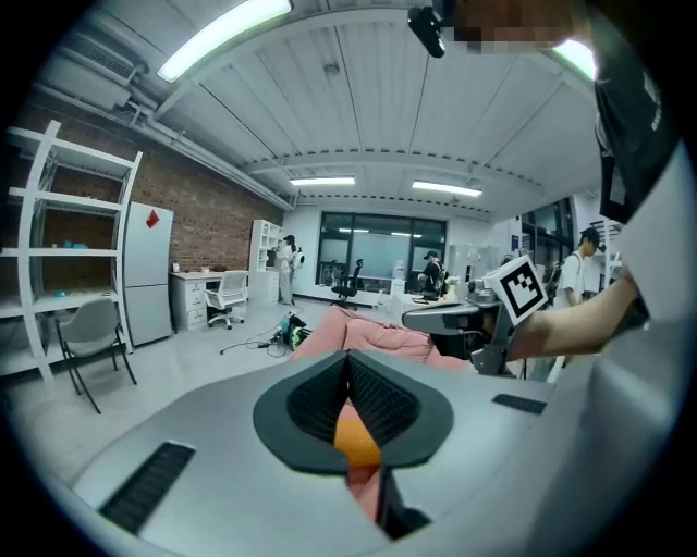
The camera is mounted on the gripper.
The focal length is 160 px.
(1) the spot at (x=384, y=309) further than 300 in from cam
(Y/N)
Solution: N
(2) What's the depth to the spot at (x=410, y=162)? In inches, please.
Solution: About 79.2 in
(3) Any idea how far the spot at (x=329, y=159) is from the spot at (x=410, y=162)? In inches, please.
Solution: About 47.4 in
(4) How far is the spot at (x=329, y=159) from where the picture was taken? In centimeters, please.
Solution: About 222.4 cm
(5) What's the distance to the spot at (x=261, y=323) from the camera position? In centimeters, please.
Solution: About 232.8 cm
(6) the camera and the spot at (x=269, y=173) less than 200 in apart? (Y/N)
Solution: Y
